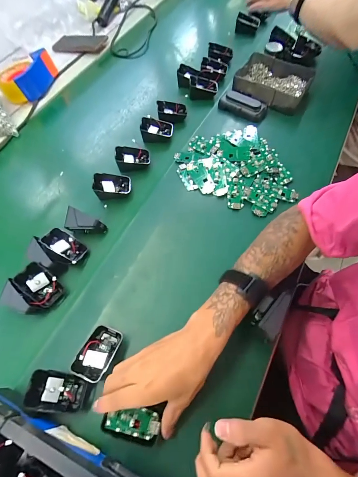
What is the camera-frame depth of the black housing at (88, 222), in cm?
46.9
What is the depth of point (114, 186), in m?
0.486
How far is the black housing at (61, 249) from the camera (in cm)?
44.4
